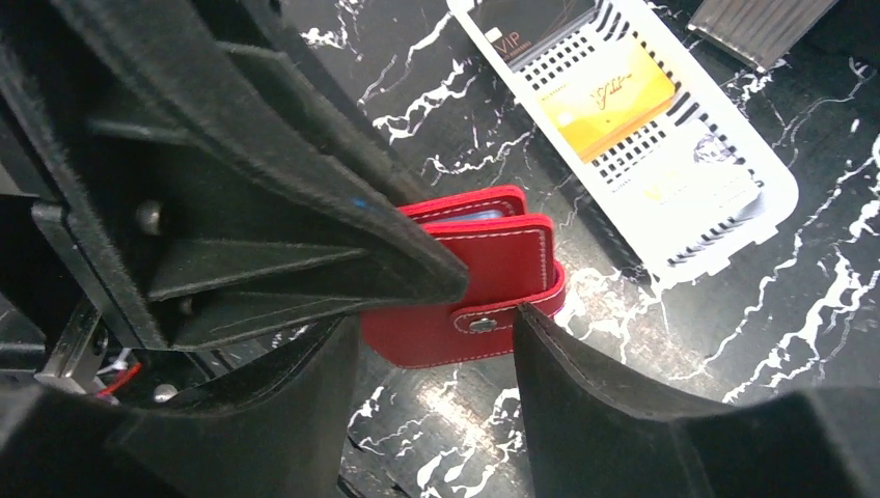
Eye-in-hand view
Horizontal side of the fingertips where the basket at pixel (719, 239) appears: right
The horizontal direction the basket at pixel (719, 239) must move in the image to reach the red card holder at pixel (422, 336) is left.
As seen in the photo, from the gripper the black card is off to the right.
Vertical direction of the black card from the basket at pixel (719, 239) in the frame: up
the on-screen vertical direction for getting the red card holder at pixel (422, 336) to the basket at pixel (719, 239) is up
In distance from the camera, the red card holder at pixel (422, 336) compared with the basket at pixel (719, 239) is closer.
